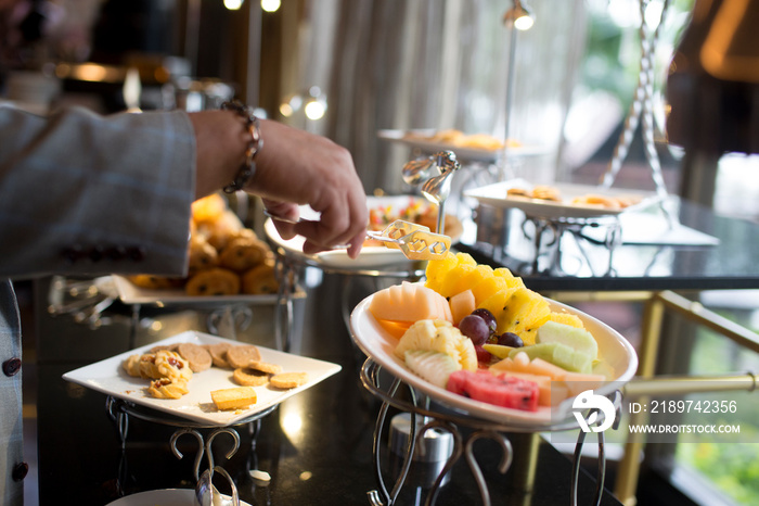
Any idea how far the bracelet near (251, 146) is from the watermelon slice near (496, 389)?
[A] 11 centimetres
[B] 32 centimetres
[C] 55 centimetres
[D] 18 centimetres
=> B
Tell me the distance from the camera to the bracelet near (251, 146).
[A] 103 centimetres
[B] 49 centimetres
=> A
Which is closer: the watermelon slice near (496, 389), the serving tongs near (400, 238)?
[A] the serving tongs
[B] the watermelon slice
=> B
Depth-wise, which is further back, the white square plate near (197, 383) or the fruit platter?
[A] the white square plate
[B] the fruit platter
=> A
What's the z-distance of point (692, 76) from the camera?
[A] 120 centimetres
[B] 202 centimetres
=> A
